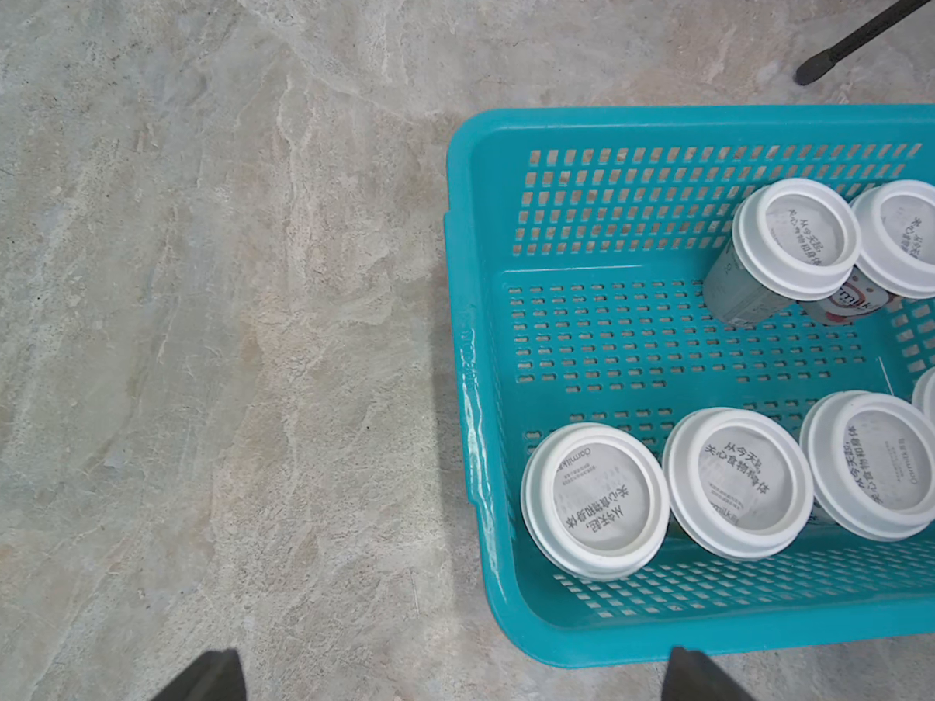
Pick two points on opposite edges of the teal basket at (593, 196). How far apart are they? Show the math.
Physical size ≈ 26.2 cm
Edge pixels: (806, 106), (858, 638)
Size in the image = sqrt((858 - 806)^2 + (638 - 106)^2) = 535 px
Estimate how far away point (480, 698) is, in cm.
28.4
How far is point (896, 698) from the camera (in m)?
0.297
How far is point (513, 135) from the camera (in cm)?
28.8
